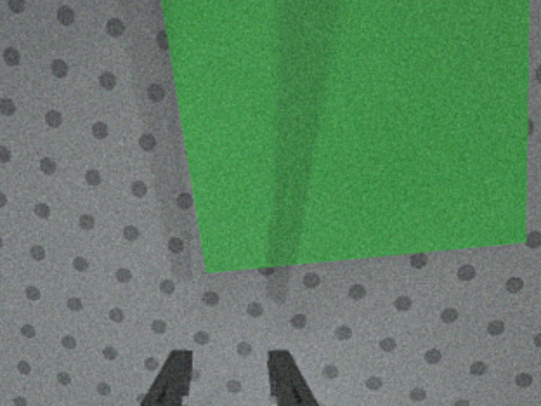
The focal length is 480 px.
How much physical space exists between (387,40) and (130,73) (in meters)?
0.069

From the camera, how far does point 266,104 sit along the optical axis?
13.1cm

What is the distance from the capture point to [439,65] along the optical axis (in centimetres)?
12.7

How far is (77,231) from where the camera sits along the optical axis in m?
0.143

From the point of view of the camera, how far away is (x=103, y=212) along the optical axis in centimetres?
14.1

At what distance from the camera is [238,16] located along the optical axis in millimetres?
127

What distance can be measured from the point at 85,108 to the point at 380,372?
0.388 feet

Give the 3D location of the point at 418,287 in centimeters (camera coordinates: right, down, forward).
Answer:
(4.3, 2.5, 14.2)

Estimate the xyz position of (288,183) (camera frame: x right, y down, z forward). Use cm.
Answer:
(0.5, -0.5, 13.5)

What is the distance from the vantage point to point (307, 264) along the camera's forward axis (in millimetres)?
142

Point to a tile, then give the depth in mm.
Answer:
(352, 78), 129 mm

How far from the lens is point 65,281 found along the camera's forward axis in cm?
14.6

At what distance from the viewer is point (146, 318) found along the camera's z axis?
0.148 m
